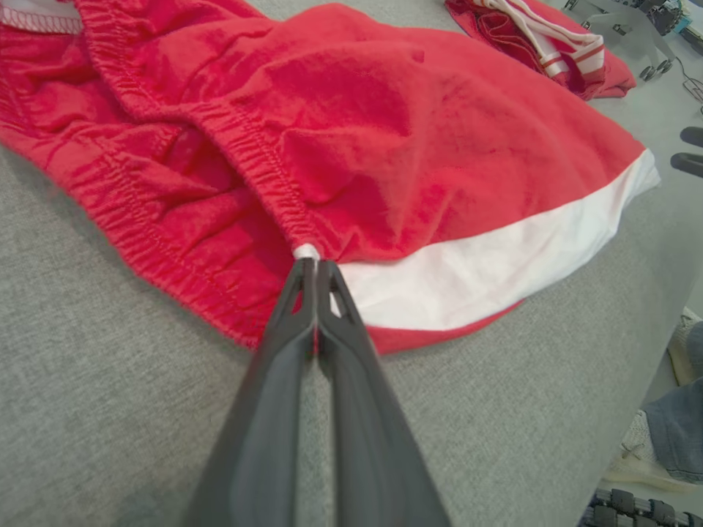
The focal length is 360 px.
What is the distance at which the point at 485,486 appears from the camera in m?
0.13

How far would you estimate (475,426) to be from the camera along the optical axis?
5.49 inches

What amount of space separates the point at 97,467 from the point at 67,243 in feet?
0.21

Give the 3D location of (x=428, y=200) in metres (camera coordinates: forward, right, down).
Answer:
(0.140, 0.029, -0.024)

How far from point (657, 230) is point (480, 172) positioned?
0.22 meters

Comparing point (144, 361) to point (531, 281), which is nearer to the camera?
point (144, 361)

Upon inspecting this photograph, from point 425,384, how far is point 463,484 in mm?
35

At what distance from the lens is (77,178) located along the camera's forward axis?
3.54 inches

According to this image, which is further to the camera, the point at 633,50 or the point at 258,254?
the point at 633,50

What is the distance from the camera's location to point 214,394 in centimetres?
10.1

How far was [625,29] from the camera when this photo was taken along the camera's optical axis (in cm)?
185.0

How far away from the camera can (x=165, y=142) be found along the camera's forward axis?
11.4 cm

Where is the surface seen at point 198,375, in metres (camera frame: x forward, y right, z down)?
(0.101, -0.045, 0.033)

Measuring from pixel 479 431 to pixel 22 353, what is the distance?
0.15m

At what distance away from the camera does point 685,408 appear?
535 mm

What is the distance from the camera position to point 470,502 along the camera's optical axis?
129 millimetres

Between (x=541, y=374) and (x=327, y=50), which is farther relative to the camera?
(x=541, y=374)
